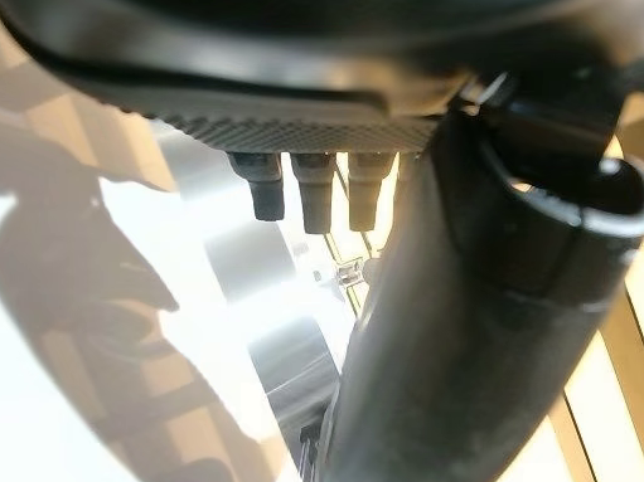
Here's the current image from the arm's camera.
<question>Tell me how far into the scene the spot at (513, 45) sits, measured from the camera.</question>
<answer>4.6 centimeters.</answer>
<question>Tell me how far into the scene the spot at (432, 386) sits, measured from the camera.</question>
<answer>5.9 centimeters.</answer>
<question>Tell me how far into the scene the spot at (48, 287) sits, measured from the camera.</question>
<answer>7.3 centimeters.</answer>
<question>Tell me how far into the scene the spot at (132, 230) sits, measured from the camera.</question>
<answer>10.3 centimeters.</answer>
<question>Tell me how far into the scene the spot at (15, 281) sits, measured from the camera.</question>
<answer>6.8 centimeters.</answer>
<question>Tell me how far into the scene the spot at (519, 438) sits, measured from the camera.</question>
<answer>5.9 centimeters.</answer>
